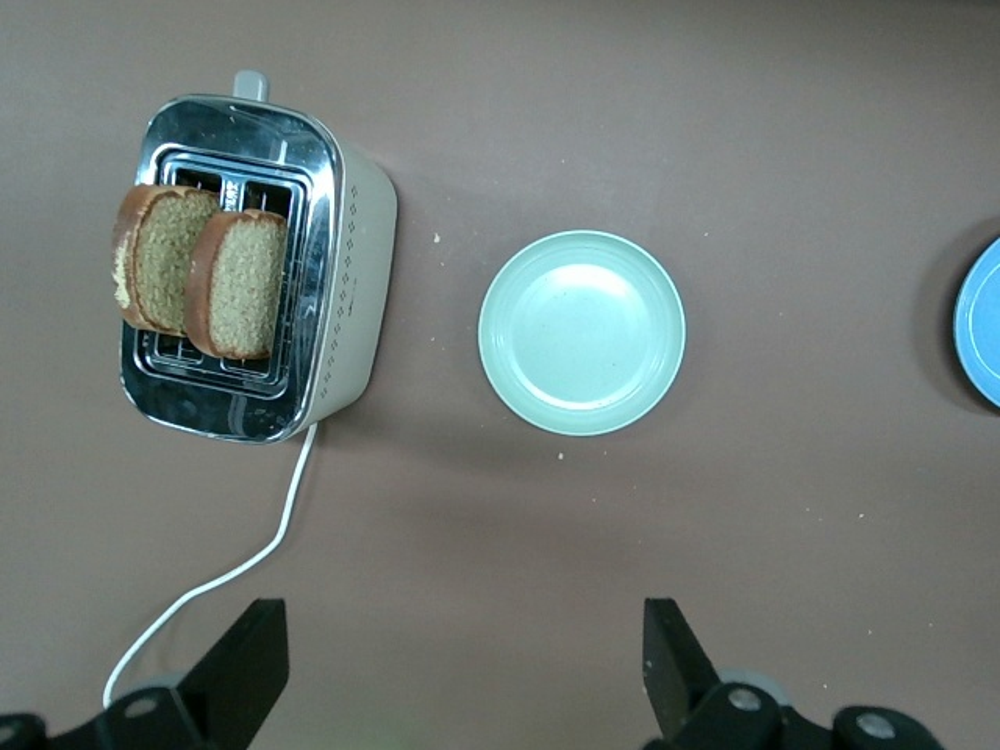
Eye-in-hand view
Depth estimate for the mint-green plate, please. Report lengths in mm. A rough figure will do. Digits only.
601
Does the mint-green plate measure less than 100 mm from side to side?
no
